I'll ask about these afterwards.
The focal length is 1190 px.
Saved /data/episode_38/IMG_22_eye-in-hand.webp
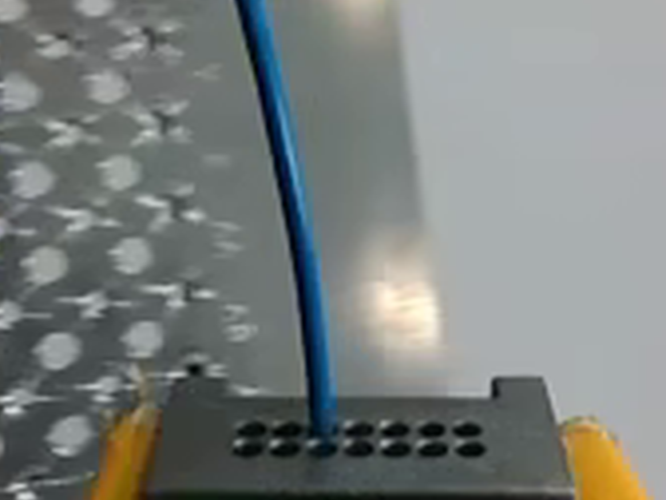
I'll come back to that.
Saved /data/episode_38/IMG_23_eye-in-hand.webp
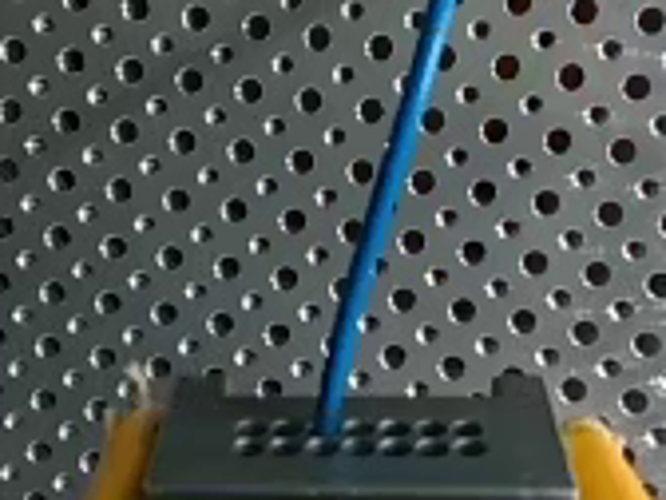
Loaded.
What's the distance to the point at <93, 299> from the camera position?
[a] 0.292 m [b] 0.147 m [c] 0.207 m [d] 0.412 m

[d] 0.412 m

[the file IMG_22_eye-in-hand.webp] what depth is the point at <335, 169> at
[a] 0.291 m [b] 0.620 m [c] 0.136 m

[a] 0.291 m

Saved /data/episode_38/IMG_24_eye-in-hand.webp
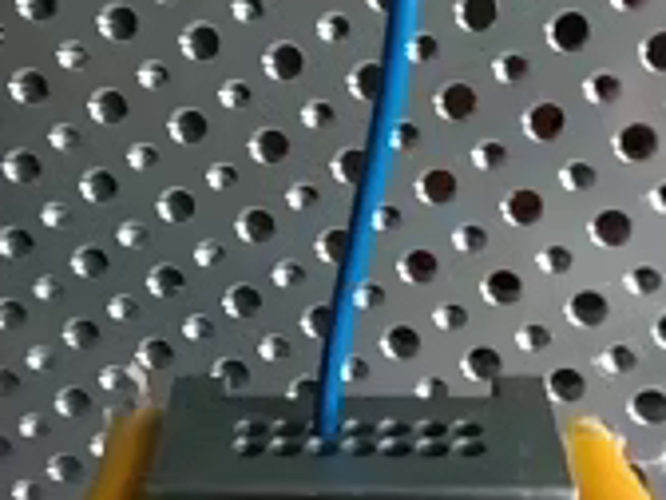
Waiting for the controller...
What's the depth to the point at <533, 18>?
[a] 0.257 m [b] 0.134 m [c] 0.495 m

[a] 0.257 m

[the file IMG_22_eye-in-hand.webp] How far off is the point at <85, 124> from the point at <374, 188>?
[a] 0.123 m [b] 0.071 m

[b] 0.071 m

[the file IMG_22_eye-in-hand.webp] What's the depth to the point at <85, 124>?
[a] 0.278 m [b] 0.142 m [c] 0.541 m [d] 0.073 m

[a] 0.278 m

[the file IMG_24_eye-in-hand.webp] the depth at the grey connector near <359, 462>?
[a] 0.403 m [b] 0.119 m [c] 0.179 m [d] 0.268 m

[b] 0.119 m

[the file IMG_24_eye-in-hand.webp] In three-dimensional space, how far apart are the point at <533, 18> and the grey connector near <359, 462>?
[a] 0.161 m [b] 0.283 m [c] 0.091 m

[a] 0.161 m

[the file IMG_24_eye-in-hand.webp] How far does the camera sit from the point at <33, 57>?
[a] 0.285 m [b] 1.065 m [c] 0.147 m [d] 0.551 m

[a] 0.285 m

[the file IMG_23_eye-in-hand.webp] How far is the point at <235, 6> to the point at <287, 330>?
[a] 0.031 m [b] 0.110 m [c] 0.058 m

[b] 0.110 m

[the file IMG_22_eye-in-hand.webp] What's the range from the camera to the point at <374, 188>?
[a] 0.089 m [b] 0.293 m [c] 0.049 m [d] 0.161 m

[b] 0.293 m

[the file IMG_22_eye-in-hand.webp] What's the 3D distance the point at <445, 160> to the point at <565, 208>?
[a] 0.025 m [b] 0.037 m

[b] 0.037 m

